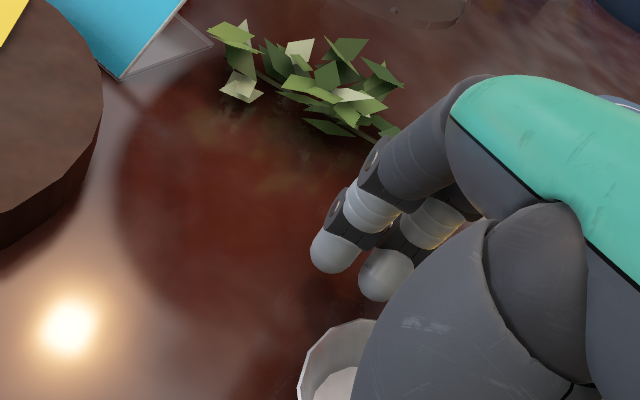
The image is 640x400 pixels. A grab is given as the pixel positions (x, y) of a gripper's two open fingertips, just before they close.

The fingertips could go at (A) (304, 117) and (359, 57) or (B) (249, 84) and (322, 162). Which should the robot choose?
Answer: B

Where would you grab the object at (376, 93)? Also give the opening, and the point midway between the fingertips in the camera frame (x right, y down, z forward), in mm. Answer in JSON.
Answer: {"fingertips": [[276, 42], [394, 128]], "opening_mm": 88, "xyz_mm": [9, -68, 351]}

